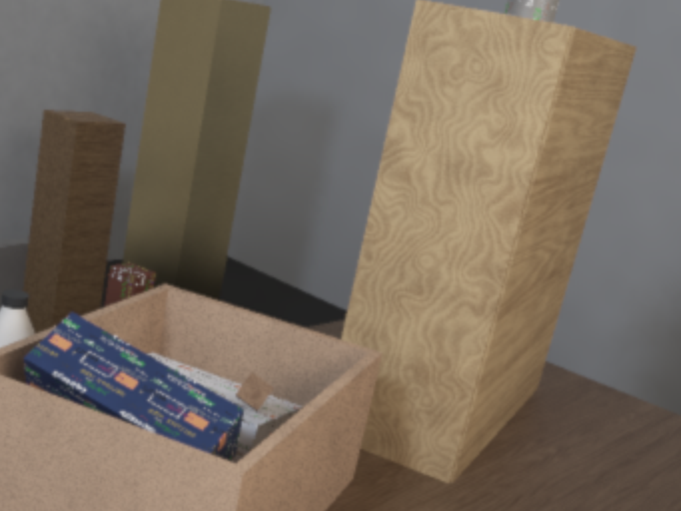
Could you estimate how far the box @ (132,388) is from the camera? No need to be exact.
Approximately 35 inches.
How far into the scene is the surface at (498,416), counting from the camera? No need to be exact.
That's 56 inches.
Any idea how far the surface at (486,200) is from the box @ (132,388)? No need to be exact.
20 inches or so.
i need the depth for the surface at (322,458)
No need to be exact.
40 inches, roughly.
Give the depth of the surface at (328,496) relative to the camera. No need to be exact.
Depth: 43 inches.
Report the depth value at the surface at (486,200). No need to be exact.
46 inches or so.
The surface at (70,436) or the surface at (400,156): which one is farther away from the camera?
The surface at (400,156) is more distant.
